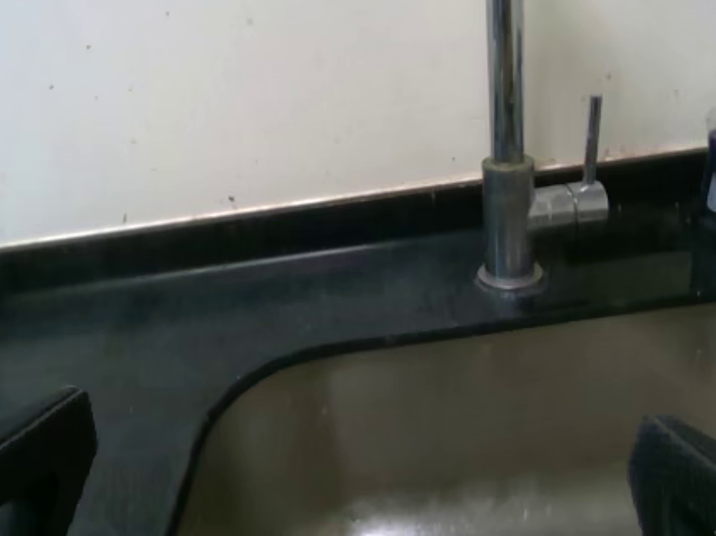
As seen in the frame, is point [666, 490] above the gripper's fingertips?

No.

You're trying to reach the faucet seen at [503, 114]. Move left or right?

Should be right.

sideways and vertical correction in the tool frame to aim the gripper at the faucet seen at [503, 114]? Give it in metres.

It's 0.091 m to the right and 0.029 m down in the gripper's frame.

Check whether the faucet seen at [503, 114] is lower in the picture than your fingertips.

No.

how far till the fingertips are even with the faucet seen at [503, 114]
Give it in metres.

0.306 m along the approach axis.

